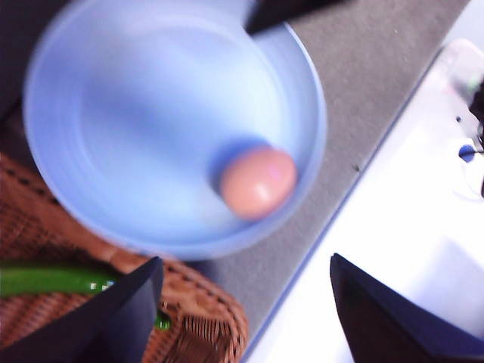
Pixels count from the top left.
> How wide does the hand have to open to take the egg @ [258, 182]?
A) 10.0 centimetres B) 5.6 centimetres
B)
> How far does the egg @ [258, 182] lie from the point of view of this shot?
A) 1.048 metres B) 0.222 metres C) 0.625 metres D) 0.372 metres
B)
